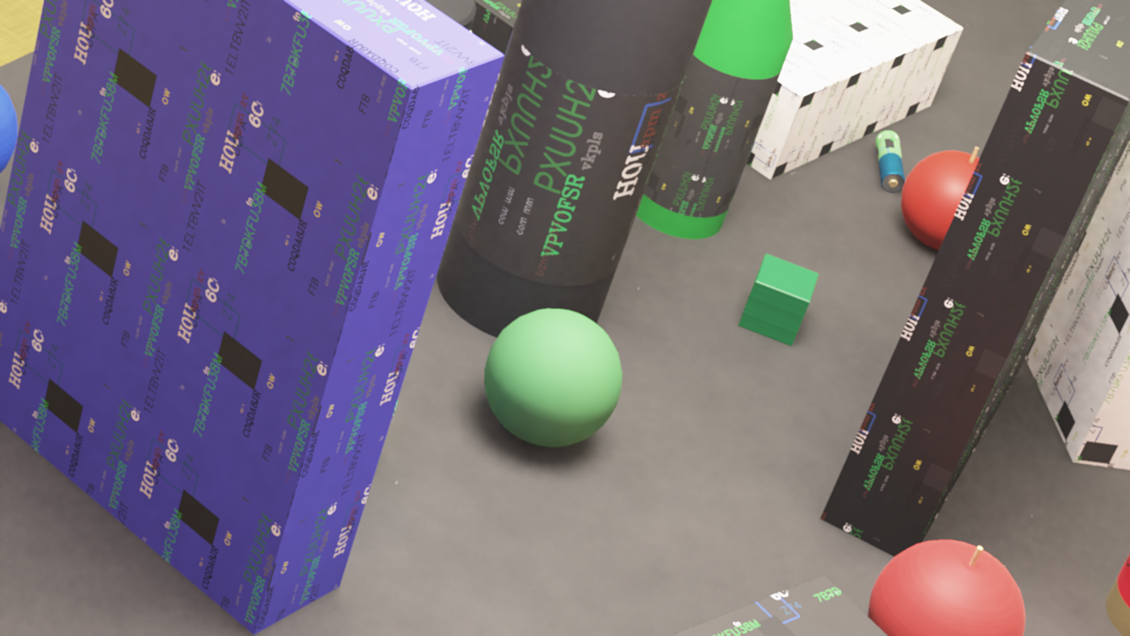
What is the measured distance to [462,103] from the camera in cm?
98.2

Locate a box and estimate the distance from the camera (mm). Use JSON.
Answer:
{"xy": [992, 275], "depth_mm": 1181}

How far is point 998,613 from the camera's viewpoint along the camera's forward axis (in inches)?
45.72

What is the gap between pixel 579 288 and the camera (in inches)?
51.72

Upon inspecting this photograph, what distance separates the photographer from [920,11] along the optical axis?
1.632 m

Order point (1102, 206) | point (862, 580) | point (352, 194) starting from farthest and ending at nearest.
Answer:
point (1102, 206)
point (862, 580)
point (352, 194)

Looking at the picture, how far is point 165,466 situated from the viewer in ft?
3.617

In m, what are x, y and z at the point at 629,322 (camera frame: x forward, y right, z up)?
(1.371, 0.034, -0.002)

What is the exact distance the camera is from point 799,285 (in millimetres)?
1388

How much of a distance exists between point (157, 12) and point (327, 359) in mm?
152

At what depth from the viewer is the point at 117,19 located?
1.034 metres

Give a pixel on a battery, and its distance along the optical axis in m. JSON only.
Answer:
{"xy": [890, 161], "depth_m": 1.563}

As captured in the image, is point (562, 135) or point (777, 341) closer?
point (562, 135)

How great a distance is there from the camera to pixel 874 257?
1494mm

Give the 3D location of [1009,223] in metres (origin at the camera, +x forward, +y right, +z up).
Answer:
(1.166, 0.200, 0.043)

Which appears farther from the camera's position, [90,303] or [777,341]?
[777,341]

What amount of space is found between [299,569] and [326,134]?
0.213 meters

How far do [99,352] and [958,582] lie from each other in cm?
39.2
